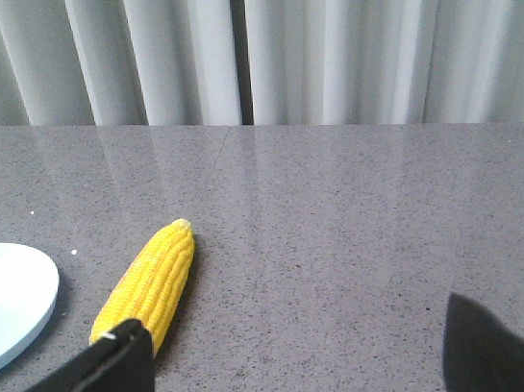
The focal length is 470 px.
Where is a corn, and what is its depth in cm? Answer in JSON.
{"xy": [146, 293], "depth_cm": 36.5}
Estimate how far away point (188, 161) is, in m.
0.658
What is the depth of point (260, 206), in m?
0.557
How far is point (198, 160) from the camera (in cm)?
66.1
